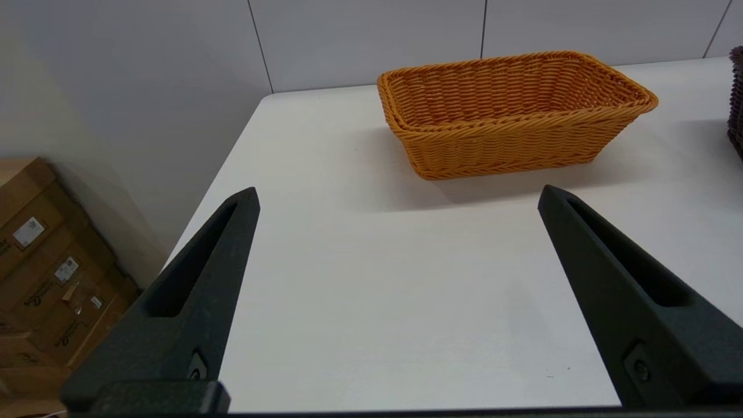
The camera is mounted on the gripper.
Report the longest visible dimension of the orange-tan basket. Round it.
11 inches.
